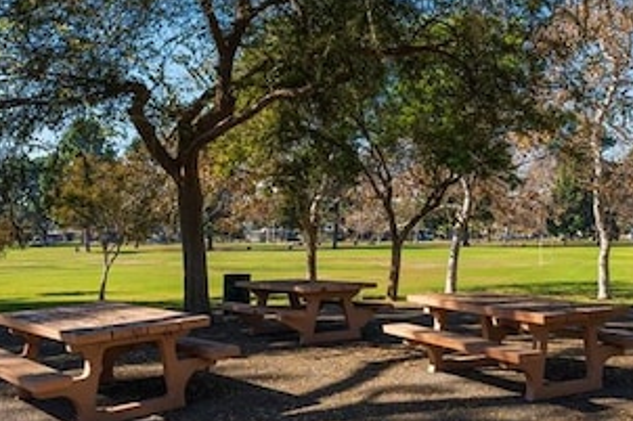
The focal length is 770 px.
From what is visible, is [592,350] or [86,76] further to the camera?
[86,76]

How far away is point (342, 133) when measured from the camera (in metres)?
13.9

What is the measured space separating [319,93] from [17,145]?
4.22 metres

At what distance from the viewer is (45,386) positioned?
19.5ft

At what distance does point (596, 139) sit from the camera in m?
19.4

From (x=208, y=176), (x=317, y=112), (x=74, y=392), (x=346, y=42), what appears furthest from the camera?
(x=208, y=176)

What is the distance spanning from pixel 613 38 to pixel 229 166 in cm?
882

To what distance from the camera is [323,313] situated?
12.7m

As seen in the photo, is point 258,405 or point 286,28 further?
point 286,28

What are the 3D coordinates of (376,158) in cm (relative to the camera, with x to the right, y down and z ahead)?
(139, -121, 1746)

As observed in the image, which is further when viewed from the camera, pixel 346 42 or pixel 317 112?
pixel 317 112

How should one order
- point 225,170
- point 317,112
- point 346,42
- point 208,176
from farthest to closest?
point 208,176 > point 225,170 > point 317,112 > point 346,42

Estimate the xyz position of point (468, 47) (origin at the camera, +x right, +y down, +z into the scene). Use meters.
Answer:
(1.98, -2.13, 9.73)

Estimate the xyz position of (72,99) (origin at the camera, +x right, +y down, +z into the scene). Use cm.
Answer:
(-313, -146, 1029)

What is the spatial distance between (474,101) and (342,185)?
7.94 metres

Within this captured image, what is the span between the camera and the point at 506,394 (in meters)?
6.74

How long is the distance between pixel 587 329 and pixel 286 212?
559 inches

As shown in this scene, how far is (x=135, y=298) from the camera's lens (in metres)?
23.2

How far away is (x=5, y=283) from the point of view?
3425 cm

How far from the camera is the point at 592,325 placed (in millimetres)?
6839

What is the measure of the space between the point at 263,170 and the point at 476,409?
11978 mm

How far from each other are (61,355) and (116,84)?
3.46 metres

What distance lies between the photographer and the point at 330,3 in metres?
8.79
